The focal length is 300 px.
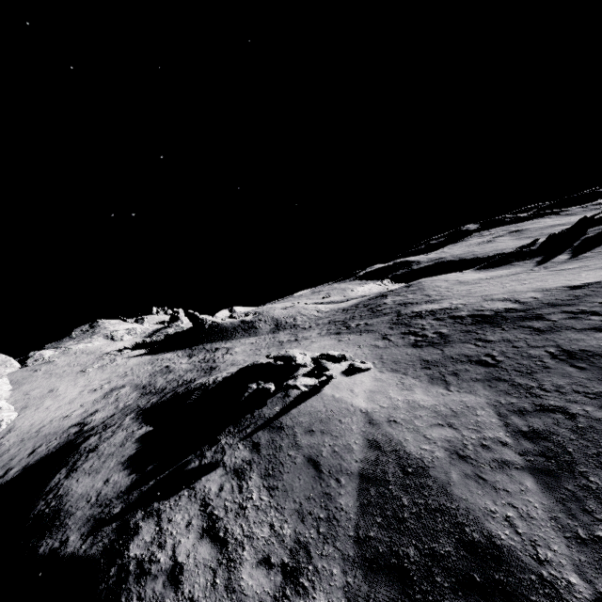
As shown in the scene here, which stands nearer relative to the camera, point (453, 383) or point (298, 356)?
point (453, 383)

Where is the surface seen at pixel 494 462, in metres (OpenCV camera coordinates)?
(4.73, 3.95, 7.36)

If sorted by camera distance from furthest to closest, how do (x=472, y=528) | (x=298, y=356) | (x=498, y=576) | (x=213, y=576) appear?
(x=298, y=356), (x=213, y=576), (x=472, y=528), (x=498, y=576)

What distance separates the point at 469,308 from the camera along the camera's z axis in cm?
1889

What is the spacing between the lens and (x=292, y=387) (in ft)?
37.2

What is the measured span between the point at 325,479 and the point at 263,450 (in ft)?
8.79

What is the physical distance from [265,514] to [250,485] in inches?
46.6

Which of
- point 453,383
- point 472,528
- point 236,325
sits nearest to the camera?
point 472,528

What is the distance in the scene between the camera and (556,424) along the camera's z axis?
7.75 meters

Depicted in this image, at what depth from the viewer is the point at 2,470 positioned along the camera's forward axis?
709 inches

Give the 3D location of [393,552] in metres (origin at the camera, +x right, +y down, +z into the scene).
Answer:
(1.92, 5.21, 6.24)

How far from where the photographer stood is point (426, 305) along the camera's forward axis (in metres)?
23.6

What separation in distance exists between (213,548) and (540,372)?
11064 mm

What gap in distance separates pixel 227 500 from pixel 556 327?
14.1 m

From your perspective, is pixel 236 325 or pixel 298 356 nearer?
pixel 298 356

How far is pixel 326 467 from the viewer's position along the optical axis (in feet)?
29.2

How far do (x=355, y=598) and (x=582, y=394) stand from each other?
7.96 m

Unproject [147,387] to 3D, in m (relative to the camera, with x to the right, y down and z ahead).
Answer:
(-14.10, 7.89, 27.59)

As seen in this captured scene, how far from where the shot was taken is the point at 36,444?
20391mm

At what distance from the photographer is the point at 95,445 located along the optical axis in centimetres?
1486

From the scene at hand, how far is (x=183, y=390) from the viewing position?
739 inches

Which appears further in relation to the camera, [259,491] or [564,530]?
[259,491]

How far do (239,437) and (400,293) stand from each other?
25.2 meters
